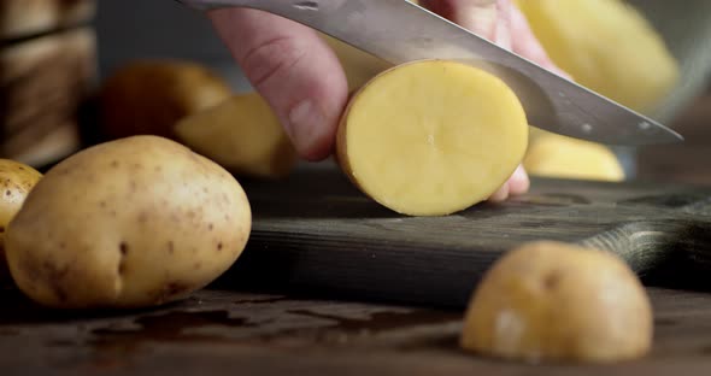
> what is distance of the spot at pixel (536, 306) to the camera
46.7cm
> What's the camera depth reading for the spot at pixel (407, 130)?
59.1cm
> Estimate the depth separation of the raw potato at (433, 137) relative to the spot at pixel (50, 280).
8.2cm
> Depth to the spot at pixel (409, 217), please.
59.4cm
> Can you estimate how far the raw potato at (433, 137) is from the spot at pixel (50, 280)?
15.0cm
